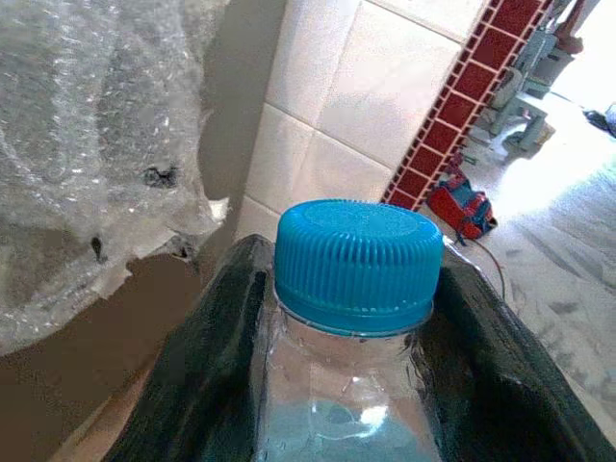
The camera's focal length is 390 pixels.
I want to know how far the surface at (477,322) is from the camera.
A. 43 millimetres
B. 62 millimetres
B.
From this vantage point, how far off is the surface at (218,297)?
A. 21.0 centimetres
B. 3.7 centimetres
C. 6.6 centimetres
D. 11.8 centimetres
C.
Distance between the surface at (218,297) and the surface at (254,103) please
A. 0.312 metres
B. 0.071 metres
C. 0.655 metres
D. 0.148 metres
C.
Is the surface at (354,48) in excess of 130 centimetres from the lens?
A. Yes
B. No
B.
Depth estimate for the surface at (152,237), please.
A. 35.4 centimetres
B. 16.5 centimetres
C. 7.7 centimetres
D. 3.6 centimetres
A.
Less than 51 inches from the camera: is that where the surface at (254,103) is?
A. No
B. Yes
B.
